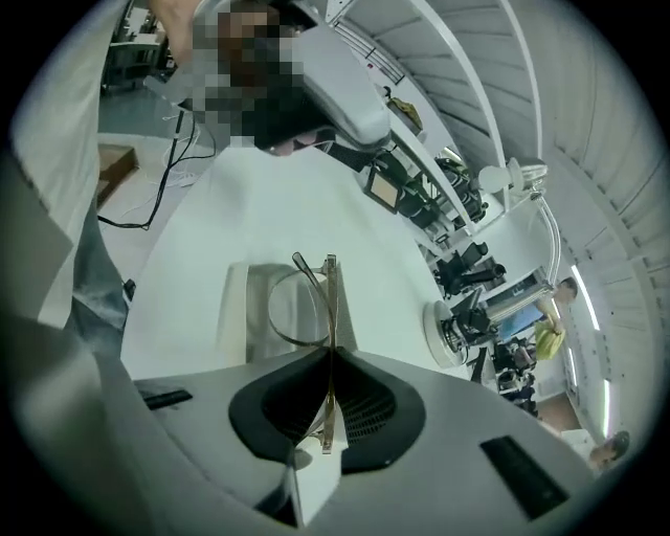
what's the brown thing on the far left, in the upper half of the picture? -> a cardboard box
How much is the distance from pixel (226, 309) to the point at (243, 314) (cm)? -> Just about 1.5 centimetres.
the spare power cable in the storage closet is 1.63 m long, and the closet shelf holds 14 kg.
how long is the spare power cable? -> the spare power cable is 1.63 m long.
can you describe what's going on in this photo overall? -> a wide fisheye view shows a gripper with black, ribbed fingers at a pair of thin-rimmed glasses above a white table. other workstations with equipment and a few people are in the background. part of the top of the picture is pixelated.
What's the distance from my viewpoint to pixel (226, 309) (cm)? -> Its depth is about 11.5 centimetres.
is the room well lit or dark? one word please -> lit
